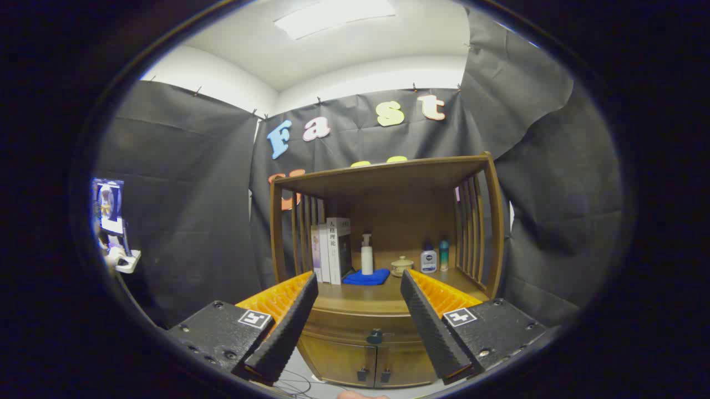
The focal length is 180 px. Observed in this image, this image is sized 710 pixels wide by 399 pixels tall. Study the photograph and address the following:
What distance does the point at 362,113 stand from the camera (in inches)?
50.03

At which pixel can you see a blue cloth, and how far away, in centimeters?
(362, 280), 59.2 centimeters

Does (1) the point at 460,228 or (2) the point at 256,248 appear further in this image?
(2) the point at 256,248

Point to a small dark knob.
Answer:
[374, 336]

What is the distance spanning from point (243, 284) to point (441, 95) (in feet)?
7.56

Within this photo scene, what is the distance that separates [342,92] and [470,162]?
6.514 feet

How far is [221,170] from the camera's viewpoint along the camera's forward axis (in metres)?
0.98

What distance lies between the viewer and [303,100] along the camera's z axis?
6.232 feet

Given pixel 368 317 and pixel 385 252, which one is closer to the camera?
pixel 368 317

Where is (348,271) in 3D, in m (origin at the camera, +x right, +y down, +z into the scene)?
(-0.050, 0.333, 0.694)

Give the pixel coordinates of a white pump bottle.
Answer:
(366, 255)

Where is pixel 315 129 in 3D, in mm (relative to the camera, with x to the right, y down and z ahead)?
(-370, -689, 1336)

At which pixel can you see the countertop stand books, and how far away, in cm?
[332, 249], 61.8 cm

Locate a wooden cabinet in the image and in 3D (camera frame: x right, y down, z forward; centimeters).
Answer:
(383, 233), at (10.4, 16.3, 80.0)

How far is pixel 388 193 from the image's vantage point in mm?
713

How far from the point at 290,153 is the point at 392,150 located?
0.83m

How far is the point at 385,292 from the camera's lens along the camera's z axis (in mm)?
499

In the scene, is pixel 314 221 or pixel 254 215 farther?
pixel 254 215

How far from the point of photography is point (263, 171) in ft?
4.49

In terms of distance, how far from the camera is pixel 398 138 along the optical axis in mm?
1184

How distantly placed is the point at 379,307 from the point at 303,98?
8.426 ft

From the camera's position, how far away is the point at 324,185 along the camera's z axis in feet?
1.79

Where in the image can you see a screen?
(108,208)
